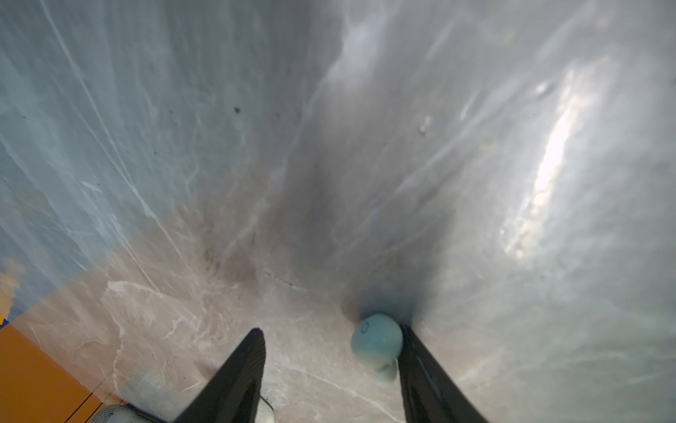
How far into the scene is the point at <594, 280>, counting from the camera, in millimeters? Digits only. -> 62
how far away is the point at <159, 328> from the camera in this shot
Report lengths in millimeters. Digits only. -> 170
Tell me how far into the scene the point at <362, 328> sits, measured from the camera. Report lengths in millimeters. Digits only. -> 91
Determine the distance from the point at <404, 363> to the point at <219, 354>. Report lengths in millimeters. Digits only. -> 135
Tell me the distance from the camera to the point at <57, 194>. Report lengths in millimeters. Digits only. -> 119
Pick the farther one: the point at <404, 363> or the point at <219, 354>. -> point at <219, 354>
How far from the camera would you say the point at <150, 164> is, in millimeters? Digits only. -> 89
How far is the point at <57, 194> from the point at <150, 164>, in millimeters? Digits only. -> 77
